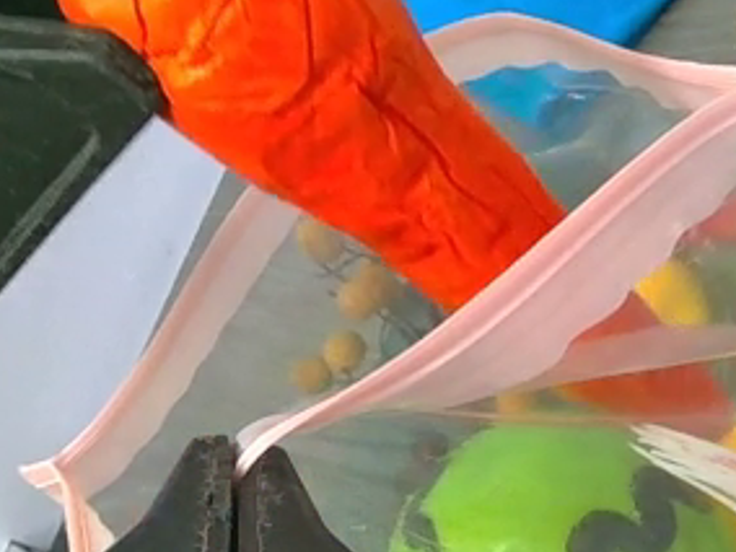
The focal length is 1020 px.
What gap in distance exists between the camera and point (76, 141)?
6.02 inches

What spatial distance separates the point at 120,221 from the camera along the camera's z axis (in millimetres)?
953

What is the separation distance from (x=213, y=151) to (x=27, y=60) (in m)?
0.030

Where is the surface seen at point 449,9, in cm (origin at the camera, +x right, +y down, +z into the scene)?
(5.7, -19.2, 75.4)

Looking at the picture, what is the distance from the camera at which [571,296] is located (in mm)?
156

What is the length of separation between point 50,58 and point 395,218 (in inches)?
2.23

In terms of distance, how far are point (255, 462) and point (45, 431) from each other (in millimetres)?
865

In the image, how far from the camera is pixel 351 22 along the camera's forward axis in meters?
0.143

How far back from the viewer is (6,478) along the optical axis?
913mm

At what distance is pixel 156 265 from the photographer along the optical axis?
978 millimetres

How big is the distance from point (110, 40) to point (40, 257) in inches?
31.99

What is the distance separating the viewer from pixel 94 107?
0.480 feet

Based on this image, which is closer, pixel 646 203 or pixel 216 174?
pixel 646 203

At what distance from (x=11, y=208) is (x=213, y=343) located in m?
0.053

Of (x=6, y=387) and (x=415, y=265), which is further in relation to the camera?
(x=6, y=387)

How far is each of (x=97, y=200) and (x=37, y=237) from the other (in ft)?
2.589

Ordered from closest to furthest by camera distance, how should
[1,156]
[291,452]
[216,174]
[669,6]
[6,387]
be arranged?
[291,452] < [1,156] < [669,6] < [6,387] < [216,174]

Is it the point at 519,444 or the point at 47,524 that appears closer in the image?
the point at 519,444

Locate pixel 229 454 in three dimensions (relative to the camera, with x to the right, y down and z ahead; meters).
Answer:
(-0.018, 0.023, 0.131)

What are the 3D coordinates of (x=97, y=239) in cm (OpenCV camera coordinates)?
(-25.6, -3.4, 94.2)

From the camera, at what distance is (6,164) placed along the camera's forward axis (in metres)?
0.163

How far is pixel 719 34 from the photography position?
1.952ft

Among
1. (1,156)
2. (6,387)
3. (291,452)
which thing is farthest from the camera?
(6,387)
